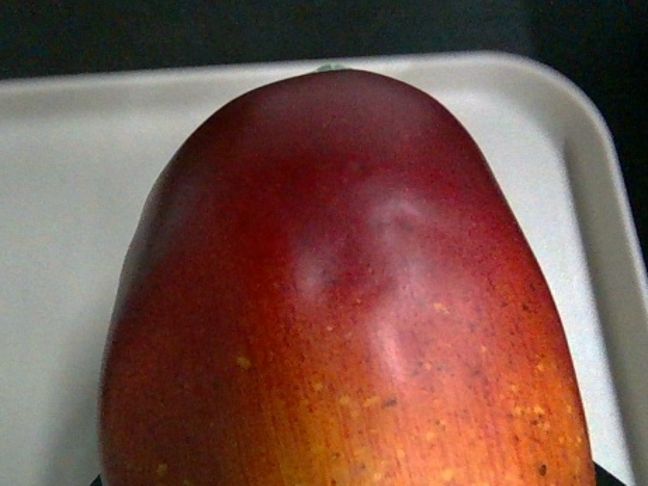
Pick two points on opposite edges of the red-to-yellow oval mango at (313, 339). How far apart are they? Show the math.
Actual size ≈ 5.5 cm
Opposite edges: (110, 339), (564, 339)
Apparent size = 564 - 110 = 454 px
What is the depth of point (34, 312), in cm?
15.0
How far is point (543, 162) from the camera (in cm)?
15.2
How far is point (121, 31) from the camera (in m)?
0.182
